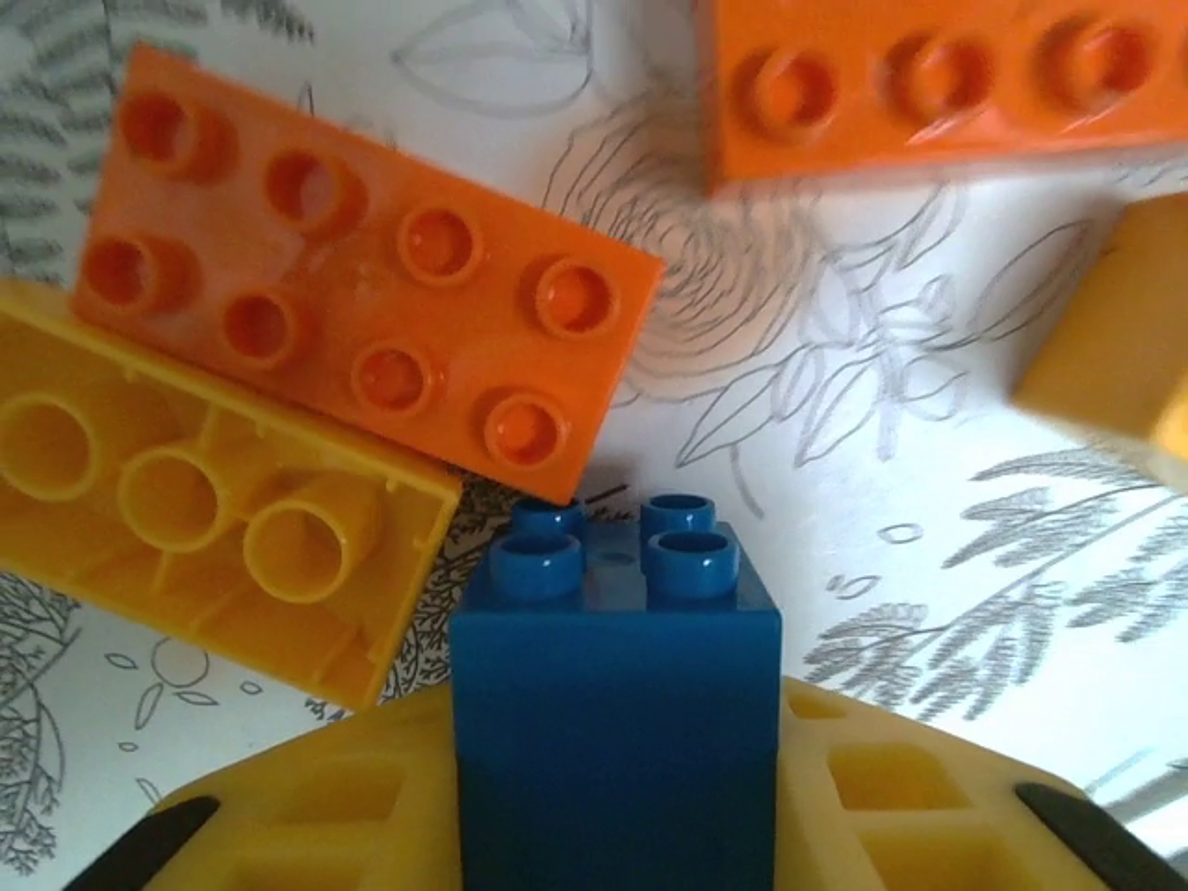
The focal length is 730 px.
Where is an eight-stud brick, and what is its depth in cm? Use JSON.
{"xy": [372, 297], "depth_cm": 8.4}
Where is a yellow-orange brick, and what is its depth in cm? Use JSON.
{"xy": [1114, 344], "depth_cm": 8.7}
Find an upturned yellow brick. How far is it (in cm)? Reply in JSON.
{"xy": [186, 502], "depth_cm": 8.9}
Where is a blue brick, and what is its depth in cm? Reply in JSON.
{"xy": [613, 687], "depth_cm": 7.0}
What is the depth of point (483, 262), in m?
0.084
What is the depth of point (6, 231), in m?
0.101
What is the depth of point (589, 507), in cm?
10.7
